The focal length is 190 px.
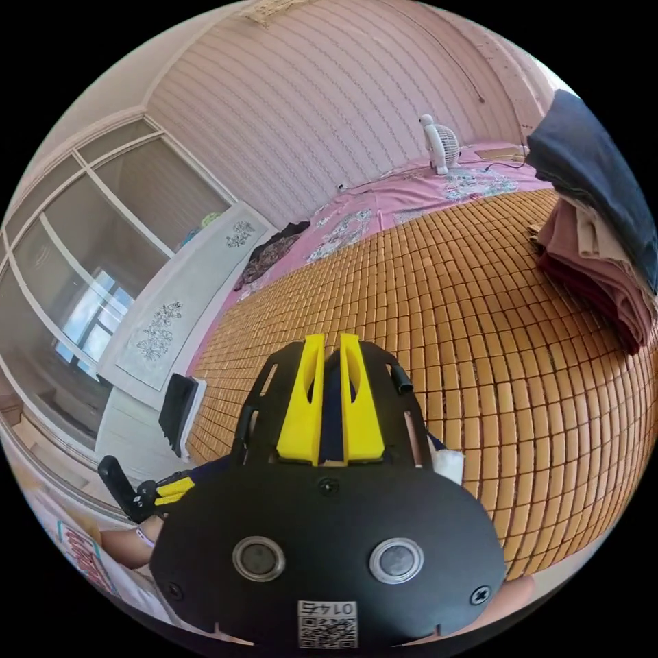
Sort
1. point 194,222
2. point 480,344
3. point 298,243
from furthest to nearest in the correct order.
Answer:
1. point 194,222
2. point 298,243
3. point 480,344

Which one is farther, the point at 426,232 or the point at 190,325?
the point at 190,325

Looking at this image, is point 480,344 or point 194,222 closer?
point 480,344

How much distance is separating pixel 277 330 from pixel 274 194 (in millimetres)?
1536

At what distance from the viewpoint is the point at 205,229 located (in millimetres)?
1145

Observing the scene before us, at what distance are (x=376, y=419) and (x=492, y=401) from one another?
0.213 m

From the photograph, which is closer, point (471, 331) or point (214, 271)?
point (471, 331)

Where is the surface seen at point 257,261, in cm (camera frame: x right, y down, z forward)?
(-49.5, -50.0, 117.2)

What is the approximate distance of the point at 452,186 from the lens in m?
0.493

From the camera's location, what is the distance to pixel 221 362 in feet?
2.277

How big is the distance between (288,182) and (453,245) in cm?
159.0

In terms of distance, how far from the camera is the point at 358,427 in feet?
0.213

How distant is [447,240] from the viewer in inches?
14.32

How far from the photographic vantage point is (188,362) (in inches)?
38.08

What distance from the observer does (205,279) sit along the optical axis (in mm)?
1119

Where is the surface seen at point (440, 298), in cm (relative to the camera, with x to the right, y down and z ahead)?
(19.0, -6.7, 30.1)

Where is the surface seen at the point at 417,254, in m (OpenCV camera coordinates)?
(0.200, -0.190, 0.396)

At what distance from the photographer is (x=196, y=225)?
4.055 feet

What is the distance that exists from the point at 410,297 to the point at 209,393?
71.7 centimetres

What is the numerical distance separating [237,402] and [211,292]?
100.1 centimetres

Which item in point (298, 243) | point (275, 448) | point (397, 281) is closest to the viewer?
point (275, 448)

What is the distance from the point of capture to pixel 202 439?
18.69 inches

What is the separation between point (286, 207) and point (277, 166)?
0.390 meters
